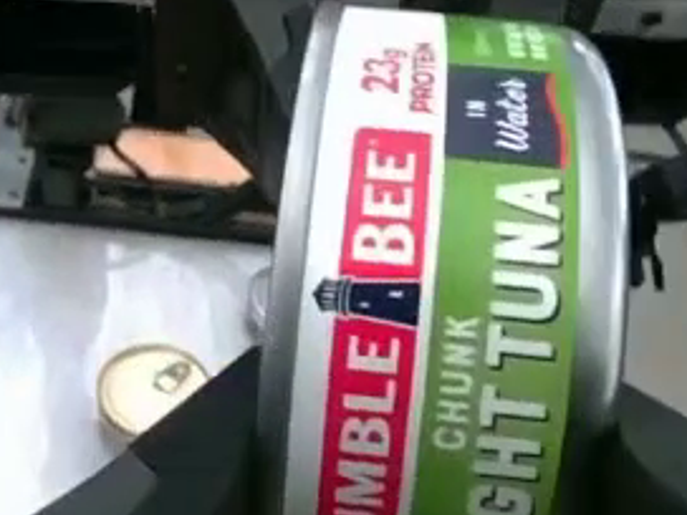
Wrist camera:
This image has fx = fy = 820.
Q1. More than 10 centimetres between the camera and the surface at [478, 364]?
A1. no

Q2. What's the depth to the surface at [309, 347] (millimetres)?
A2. 74 millimetres

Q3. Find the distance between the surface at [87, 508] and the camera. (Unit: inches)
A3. 2.5 inches

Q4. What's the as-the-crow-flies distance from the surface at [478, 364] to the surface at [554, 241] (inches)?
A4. 0.5 inches

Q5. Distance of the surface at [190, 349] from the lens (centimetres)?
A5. 71.3 centimetres

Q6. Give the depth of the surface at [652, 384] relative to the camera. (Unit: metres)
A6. 2.093 metres

